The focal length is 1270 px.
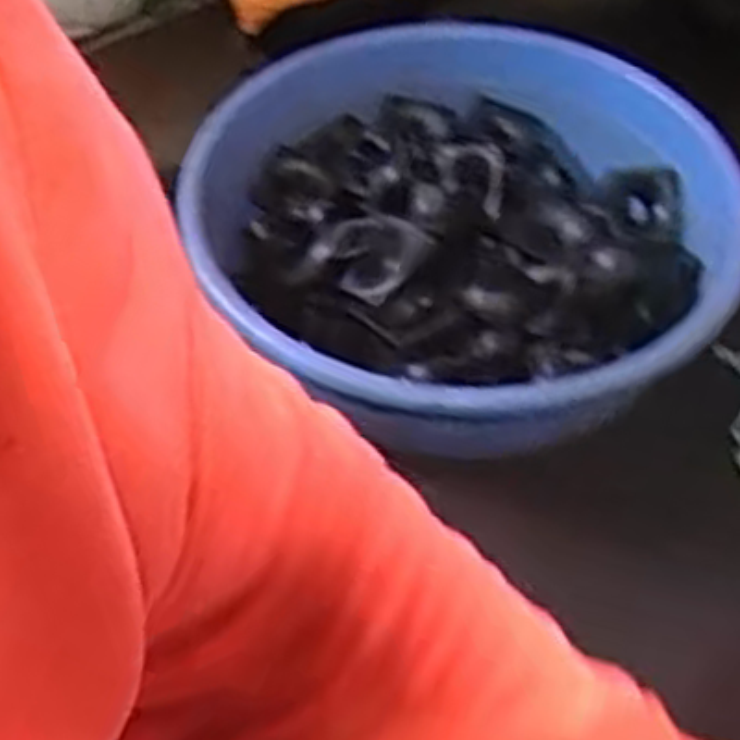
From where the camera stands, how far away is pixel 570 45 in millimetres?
1625

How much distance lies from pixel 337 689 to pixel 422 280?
3.470ft

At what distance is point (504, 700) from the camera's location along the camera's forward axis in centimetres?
34.0

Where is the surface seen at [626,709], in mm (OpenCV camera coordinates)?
(72, 95, 353)

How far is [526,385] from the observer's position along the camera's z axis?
1.254 metres

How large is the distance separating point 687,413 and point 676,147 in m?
0.359

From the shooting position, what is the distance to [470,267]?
136.3cm

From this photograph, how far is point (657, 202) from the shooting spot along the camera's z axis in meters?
1.536

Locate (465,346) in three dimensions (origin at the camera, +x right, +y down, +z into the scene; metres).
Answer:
(0.104, -0.025, 1.384)

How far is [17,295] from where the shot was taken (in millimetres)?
178

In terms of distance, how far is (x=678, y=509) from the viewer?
144.7 centimetres

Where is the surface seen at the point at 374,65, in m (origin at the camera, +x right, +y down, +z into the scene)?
(0.006, -0.395, 1.641)

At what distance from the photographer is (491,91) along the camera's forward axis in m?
1.650

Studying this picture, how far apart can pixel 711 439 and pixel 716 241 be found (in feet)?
0.982

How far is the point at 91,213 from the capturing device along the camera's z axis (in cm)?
21.5

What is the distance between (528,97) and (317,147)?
0.924 feet

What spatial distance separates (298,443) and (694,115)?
1.396 meters
